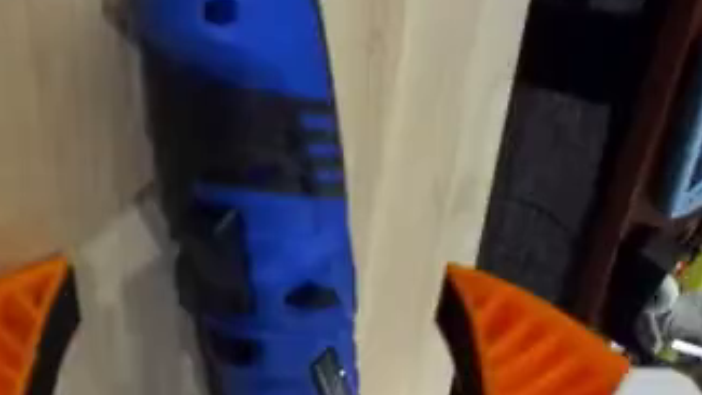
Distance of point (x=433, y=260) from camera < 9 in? no
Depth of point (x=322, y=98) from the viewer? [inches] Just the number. 7.7
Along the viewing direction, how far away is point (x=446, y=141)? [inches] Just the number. 12.3
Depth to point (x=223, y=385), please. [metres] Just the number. 0.216
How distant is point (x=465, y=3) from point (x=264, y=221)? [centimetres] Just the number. 14.0
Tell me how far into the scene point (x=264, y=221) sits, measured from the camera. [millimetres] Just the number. 184
